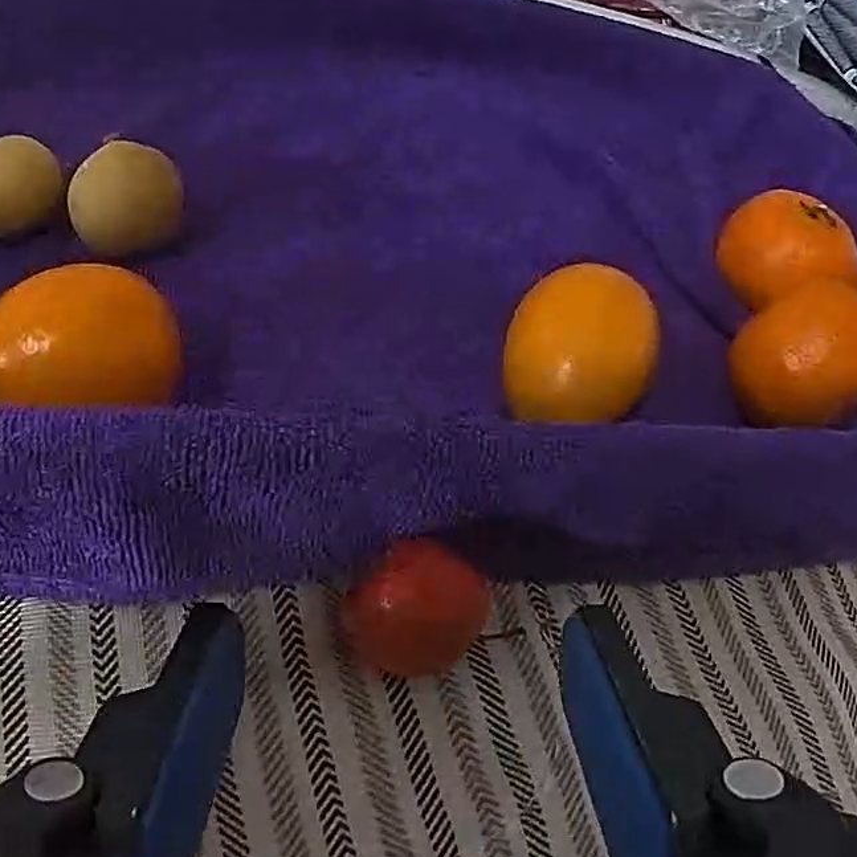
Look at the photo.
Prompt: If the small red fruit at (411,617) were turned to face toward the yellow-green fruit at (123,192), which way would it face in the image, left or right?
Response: Left

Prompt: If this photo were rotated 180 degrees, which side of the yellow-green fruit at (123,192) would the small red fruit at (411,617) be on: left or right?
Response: Left

